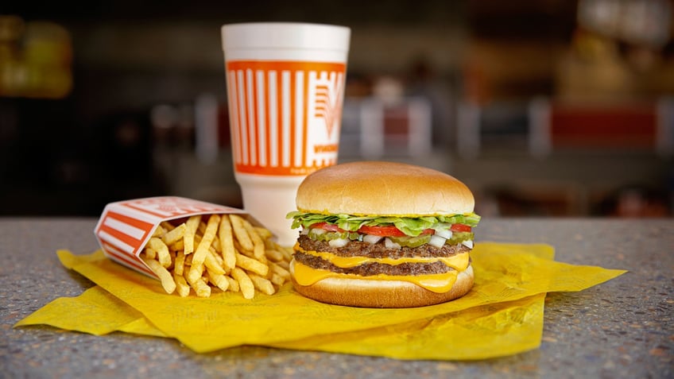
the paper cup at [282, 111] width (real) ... 9.0 centimetres
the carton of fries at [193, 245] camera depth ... 73.1 centimetres
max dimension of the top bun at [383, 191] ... 11.8 centimetres
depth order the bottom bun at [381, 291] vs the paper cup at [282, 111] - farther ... the paper cup
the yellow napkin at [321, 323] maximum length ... 37.8 centimetres
